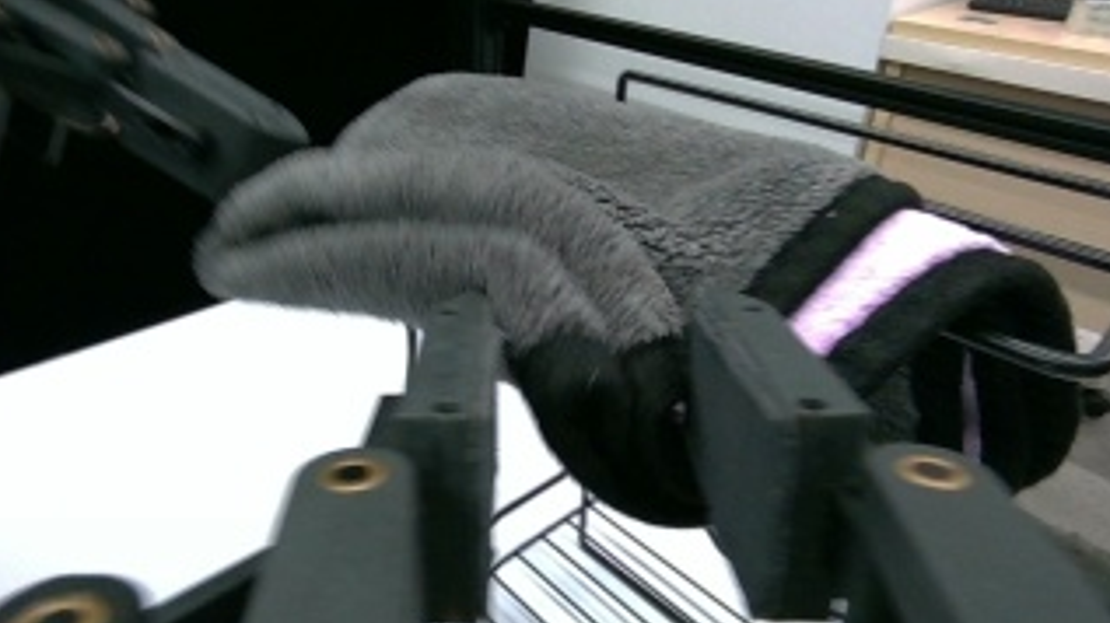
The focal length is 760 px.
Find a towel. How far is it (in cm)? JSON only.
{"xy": [526, 190], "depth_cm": 15.0}
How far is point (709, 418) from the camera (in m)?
0.09
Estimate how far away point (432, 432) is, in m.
0.07
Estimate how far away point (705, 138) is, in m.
0.16
